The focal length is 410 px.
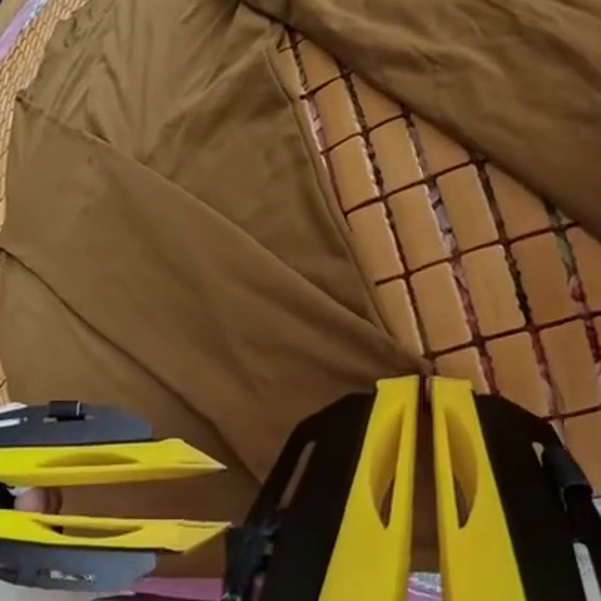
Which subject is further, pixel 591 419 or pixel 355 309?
pixel 355 309

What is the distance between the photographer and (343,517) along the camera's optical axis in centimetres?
7.1

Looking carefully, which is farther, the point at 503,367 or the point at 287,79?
the point at 287,79

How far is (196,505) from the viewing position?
0.225 meters

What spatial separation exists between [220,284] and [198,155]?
0.081 metres

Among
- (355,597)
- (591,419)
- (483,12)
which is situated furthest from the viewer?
(483,12)

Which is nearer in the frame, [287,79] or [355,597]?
[355,597]

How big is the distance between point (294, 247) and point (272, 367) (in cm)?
5.7

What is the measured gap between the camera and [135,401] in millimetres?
256

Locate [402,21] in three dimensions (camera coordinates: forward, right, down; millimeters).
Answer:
(181, 40, -140)

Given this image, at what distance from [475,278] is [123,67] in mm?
337

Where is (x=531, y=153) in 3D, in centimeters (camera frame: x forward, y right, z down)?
(14.3, 8.7, -6.2)

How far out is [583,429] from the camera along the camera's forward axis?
0.407 feet

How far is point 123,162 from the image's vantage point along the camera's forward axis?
0.961ft

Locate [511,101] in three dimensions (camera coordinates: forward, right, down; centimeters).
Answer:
(15.0, 8.1, -8.7)

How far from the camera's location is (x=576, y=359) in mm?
129

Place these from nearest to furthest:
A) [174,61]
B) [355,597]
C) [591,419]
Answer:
[355,597], [591,419], [174,61]

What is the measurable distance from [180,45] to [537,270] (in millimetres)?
286

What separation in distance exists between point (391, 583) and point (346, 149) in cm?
17.8

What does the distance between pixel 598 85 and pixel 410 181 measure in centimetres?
9.1

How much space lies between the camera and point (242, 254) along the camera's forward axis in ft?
0.706

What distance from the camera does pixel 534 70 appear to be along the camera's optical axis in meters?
0.145

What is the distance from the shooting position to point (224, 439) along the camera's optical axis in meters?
0.214
